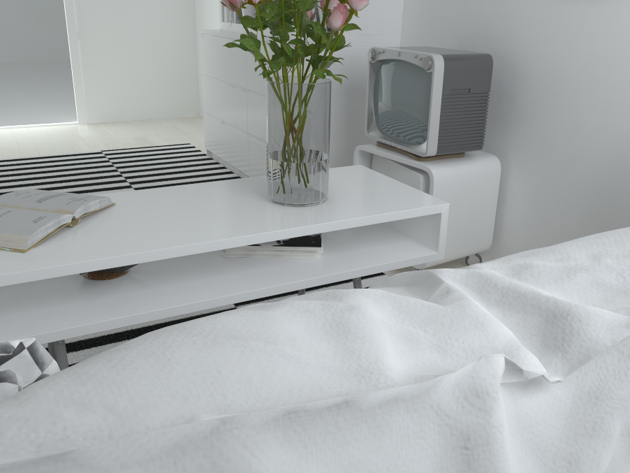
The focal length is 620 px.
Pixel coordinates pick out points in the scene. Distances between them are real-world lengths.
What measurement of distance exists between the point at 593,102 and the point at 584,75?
3.7 inches

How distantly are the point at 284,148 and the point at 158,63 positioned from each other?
4222 mm

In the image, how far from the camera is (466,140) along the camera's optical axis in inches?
86.8

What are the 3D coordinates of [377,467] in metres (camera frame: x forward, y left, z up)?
(0.25, -0.02, -0.09)

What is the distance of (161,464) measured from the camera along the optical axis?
19 cm

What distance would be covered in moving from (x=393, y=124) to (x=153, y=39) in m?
3.60

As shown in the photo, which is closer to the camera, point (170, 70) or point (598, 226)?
point (598, 226)

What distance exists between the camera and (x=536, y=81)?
7.09 ft

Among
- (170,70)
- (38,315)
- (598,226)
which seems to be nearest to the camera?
(38,315)

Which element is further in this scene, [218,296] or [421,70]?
[421,70]

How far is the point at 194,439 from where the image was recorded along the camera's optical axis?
0.19m

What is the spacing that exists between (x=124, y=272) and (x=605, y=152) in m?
1.50

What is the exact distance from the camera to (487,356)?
0.28 m

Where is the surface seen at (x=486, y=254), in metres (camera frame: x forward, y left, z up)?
(2.53, -0.70, -0.07)

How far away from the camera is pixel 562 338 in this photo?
312mm

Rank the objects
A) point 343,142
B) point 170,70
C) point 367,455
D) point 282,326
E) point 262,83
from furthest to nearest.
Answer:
point 170,70 > point 262,83 > point 343,142 > point 282,326 > point 367,455

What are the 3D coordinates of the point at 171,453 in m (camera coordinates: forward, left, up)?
(0.19, 0.04, -0.07)

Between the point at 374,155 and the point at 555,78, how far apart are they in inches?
29.4

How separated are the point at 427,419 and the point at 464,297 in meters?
0.08

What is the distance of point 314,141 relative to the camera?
4.99ft

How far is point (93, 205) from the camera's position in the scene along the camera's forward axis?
1.48m

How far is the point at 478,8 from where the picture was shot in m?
2.36
